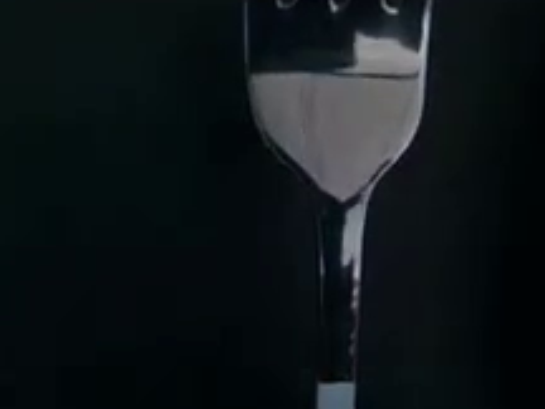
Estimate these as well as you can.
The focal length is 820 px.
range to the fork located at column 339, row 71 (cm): 10.1
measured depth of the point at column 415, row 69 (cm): 10.2
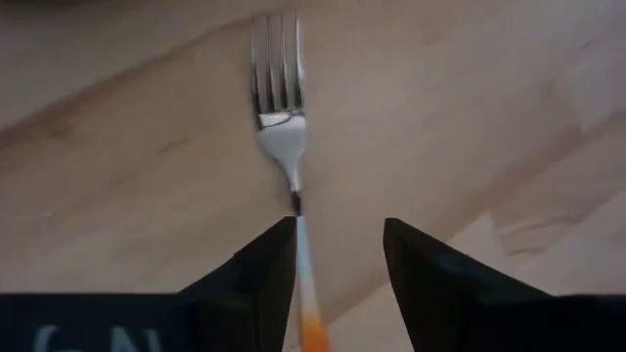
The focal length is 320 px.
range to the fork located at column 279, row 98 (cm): 13.4
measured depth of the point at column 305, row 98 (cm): 13.8
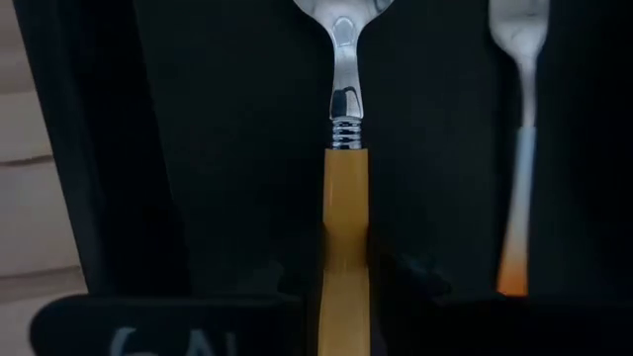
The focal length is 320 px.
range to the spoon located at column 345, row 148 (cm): 9.8
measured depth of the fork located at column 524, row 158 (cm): 11.2
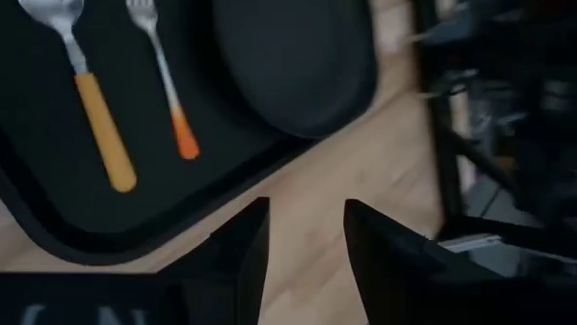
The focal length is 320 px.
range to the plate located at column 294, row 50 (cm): 37.3
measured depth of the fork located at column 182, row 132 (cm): 29.0
